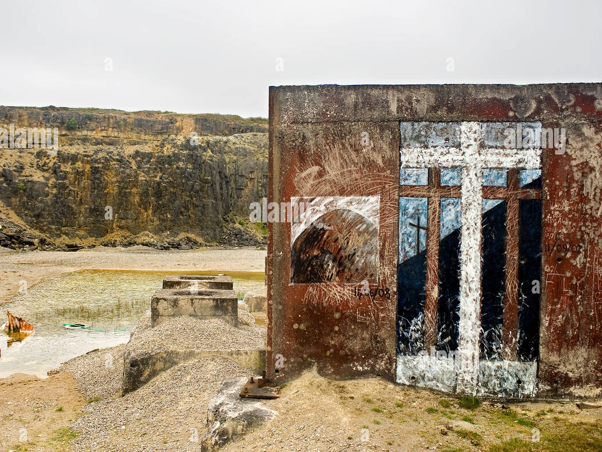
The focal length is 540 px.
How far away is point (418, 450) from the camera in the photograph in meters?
4.67

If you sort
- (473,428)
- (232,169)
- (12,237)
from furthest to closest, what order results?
1. (232,169)
2. (12,237)
3. (473,428)

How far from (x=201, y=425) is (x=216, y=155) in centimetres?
5481

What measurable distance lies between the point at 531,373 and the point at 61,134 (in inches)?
2367

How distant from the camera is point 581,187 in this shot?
20.2 feet

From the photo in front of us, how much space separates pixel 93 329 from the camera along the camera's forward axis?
14485 millimetres

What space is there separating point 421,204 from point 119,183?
5194cm

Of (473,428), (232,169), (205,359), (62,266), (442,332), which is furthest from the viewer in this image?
(232,169)

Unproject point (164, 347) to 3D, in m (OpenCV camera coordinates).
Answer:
(-2.17, 1.93, 8.41)

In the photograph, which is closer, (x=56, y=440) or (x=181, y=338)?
(x=56, y=440)

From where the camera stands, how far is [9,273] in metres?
27.0

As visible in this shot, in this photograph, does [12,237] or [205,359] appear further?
[12,237]

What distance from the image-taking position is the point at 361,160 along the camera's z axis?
6265 millimetres

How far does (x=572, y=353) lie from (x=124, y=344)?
8959 mm

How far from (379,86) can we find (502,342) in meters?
3.23

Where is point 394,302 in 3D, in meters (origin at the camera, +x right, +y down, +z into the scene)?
(1.08, 0.88, 6.20)

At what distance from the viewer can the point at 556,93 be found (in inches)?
244

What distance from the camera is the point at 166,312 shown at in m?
10.3

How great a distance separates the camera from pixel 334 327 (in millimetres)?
6210

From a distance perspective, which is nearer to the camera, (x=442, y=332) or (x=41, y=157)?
(x=442, y=332)

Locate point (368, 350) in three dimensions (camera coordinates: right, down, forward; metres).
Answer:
(0.77, 1.44, 6.20)

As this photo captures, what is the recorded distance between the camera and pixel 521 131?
244 inches

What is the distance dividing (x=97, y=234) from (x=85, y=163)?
7.59m
